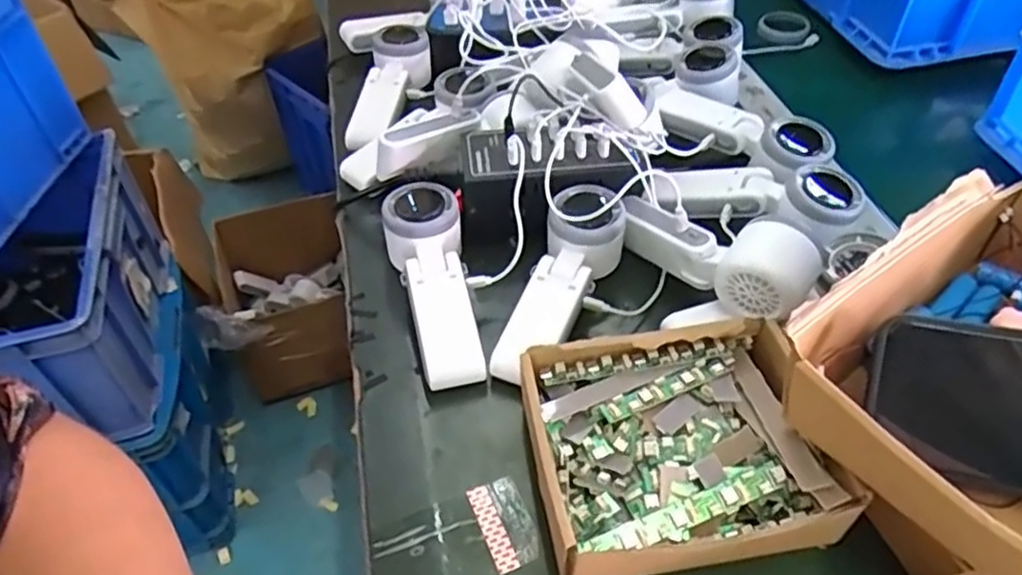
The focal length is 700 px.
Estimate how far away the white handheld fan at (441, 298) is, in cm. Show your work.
Endpoints: (415, 181), (450, 388)
Physical size: about 15.4 cm
Size in pixels = sqrt((450 - 415)^2 + (388 - 181)^2) = 210 px
Distance = focal length * physical size / size in pixels = 700 * 15.4 / 210 = 51.3 cm
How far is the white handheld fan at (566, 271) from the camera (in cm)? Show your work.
Endpoints: (598, 184), (519, 384)
Physical size: about 15.8 cm
Size in pixels = sqrt((598 - 519)^2 + (384 - 184)^2) = 215 px
Distance = focal length * physical size / size in pixels = 700 * 15.8 / 215 = 51.4 cm
